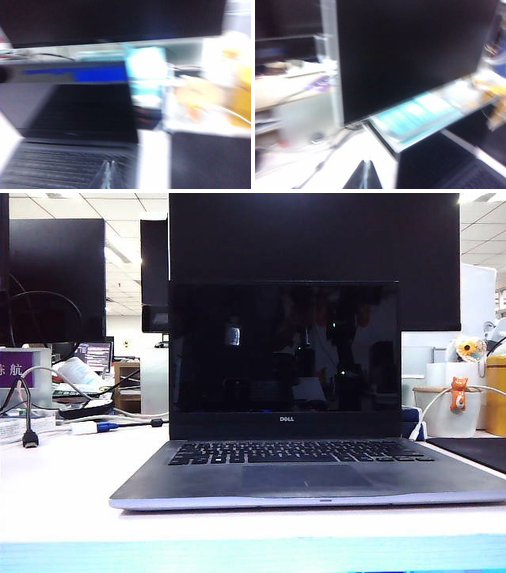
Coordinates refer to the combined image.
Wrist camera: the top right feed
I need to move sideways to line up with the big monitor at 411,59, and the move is 3 inches right.
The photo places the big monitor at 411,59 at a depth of 17 inches.
